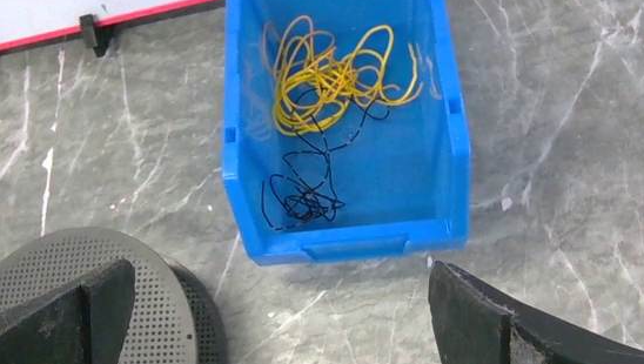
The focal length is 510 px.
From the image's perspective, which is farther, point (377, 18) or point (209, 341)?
point (377, 18)

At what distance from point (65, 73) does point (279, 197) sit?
0.961 feet

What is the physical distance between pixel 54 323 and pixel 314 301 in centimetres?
30.5

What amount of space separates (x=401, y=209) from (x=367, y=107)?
0.308 ft

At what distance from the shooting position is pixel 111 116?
0.492 m

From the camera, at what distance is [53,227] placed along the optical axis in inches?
17.88

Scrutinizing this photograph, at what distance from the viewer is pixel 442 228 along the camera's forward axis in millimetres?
344

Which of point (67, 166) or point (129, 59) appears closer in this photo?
point (67, 166)

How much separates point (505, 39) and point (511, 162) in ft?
0.388

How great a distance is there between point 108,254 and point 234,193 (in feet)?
0.371

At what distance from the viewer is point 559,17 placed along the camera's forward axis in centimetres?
46.0

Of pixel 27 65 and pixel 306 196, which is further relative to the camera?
pixel 27 65

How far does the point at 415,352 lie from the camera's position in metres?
0.368

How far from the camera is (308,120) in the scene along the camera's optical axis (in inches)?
17.54

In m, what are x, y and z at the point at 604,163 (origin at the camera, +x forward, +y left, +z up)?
(0.404, -0.218, 0.014)

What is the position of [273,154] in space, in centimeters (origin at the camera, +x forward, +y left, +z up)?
(41.6, 4.0, 2.2)

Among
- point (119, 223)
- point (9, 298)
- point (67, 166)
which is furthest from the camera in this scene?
point (67, 166)

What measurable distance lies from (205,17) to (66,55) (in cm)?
15.5

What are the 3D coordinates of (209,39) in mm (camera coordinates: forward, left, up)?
(510, 112, 141)

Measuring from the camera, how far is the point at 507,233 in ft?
1.291

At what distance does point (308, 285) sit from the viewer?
1.310 ft

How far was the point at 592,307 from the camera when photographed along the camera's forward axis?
1.195 ft

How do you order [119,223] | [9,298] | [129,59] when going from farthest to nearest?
[129,59], [119,223], [9,298]
